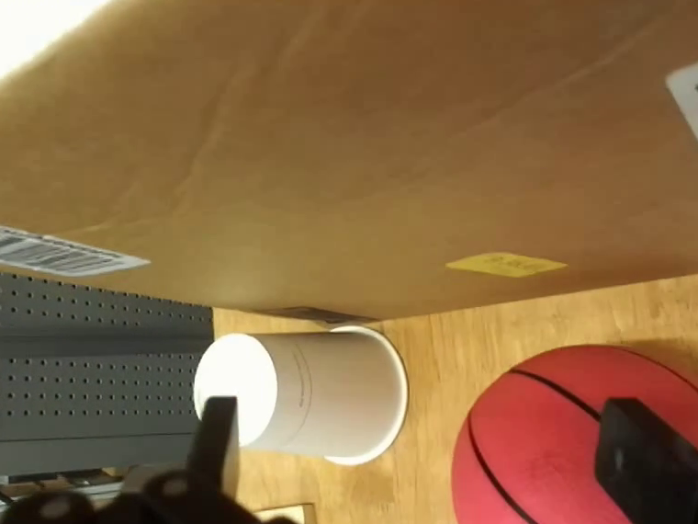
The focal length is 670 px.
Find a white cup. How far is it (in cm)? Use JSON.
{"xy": [316, 384], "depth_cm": 35.6}
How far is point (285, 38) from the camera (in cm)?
10.9
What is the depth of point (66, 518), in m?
0.105
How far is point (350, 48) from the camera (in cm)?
11.3
